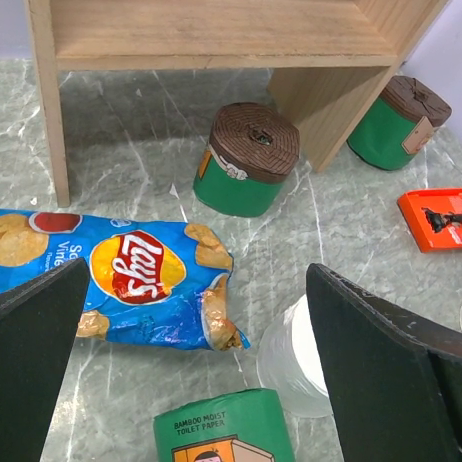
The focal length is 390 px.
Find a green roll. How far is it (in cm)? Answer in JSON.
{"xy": [233, 427], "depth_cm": 29.6}
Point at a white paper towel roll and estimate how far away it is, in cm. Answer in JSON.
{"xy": [288, 361], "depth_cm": 36.2}
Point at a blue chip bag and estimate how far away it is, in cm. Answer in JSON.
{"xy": [157, 289], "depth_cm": 37.7}
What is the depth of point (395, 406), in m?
0.078
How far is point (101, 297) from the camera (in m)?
0.368
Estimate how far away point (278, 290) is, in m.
0.495
